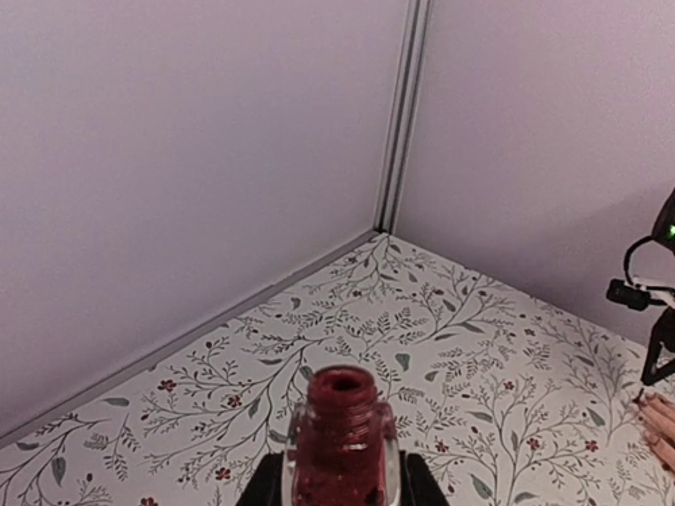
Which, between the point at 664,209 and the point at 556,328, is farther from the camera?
the point at 556,328

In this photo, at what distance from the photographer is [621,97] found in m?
0.560

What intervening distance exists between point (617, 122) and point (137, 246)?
2.180 feet

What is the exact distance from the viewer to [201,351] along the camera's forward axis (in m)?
0.506

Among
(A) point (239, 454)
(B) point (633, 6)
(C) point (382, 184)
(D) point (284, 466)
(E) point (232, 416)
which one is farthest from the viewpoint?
(C) point (382, 184)

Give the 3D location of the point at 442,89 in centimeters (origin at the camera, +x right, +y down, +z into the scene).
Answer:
(17.6, -27.4, 72.9)

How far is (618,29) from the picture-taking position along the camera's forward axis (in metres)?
0.525

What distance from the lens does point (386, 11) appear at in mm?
640

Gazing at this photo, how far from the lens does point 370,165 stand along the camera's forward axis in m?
0.780

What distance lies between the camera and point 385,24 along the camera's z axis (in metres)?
0.653

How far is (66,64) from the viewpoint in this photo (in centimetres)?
31.1

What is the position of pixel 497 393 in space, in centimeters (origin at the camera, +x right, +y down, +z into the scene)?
(18.6, 16.5, 50.0)

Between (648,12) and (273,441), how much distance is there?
28.71 inches

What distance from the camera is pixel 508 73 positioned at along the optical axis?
2.139 ft

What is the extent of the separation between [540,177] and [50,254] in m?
0.675

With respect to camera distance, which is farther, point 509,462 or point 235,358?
point 235,358

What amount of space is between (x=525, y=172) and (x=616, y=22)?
0.281 m

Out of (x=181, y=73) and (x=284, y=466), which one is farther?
(x=181, y=73)

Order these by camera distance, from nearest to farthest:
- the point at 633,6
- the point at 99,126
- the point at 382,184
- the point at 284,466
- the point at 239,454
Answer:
the point at 284,466 < the point at 99,126 < the point at 239,454 < the point at 633,6 < the point at 382,184

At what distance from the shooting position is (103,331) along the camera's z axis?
0.451m

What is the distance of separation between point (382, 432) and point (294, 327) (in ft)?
1.626

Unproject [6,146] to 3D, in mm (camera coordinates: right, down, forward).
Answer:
(-265, -83, 296)

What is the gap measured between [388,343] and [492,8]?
1.744ft
